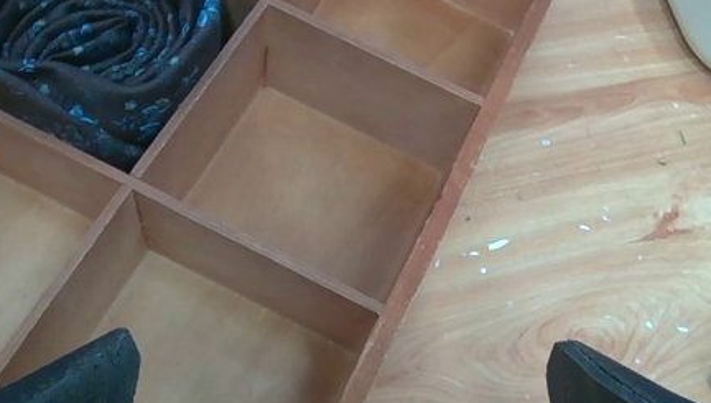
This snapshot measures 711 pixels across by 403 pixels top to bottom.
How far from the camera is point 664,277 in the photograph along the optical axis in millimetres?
283

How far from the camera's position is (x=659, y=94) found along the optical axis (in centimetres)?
32.5

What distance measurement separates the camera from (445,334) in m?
0.258

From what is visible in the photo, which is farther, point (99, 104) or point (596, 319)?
point (596, 319)

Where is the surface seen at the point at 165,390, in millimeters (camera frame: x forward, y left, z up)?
(228, 62, -62)

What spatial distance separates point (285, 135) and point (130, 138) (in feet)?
0.244

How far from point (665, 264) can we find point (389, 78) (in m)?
0.136

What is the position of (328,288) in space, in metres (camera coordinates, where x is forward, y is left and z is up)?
(0.205, 0.008, -0.025)

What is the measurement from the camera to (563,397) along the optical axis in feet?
0.450

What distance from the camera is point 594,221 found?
29.0 centimetres

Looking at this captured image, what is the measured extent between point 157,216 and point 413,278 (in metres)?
0.081

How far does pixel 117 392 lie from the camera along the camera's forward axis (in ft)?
0.443

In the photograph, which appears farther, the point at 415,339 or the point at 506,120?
the point at 506,120

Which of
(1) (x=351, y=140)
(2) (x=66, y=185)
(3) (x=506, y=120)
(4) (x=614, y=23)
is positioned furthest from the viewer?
(4) (x=614, y=23)

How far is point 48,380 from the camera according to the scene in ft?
0.359

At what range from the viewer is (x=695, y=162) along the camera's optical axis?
31.1 cm

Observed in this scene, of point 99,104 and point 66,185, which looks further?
point 66,185

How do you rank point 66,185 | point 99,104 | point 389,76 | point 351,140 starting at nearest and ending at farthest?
1. point 99,104
2. point 66,185
3. point 389,76
4. point 351,140

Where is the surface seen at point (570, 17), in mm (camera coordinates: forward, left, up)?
(337, -99, 84)

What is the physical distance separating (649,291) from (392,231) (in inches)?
4.16

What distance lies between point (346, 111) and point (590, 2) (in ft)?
0.470

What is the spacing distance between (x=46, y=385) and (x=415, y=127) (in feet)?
0.602

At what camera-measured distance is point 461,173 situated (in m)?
0.230
